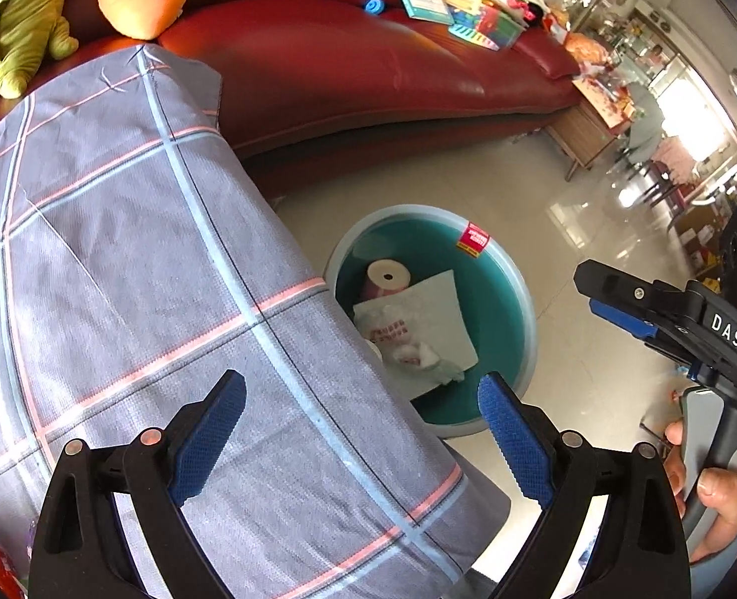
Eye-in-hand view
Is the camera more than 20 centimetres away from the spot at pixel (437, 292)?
yes

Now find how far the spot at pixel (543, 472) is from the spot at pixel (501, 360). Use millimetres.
289 millimetres

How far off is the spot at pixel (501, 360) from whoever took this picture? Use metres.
0.328 metres

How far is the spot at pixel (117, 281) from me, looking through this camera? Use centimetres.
13.5 centimetres

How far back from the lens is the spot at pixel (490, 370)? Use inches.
13.5 inches

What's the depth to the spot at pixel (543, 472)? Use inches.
2.4 inches

